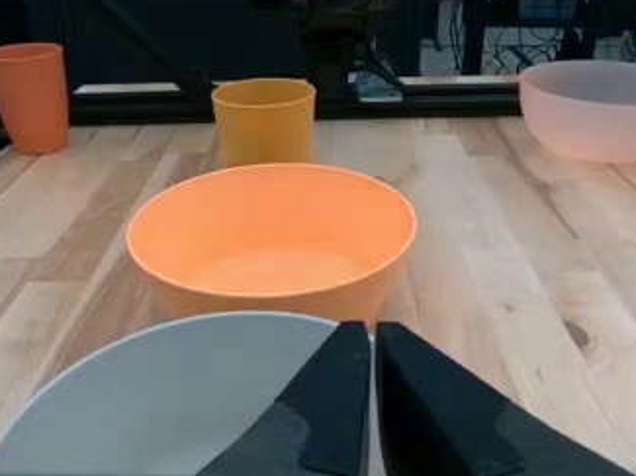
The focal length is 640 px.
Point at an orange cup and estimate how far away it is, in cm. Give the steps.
Pixel: (24, 67)
Edges: (19, 43), (35, 154)
Size in the image = √((35 − 19)² + (154 − 43)²) = 112 px
Physical size ≈ 12.0 cm
Depth = focal length × physical size ÷ size in the image = 640 × 12.0 ÷ 112 = 68.6 cm
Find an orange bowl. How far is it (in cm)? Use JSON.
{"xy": [280, 238], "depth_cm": 45.3}
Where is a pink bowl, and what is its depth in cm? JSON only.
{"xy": [611, 112], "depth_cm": 56.7}
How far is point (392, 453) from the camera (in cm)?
9.0
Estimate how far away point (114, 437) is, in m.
0.264
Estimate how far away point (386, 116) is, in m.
0.749
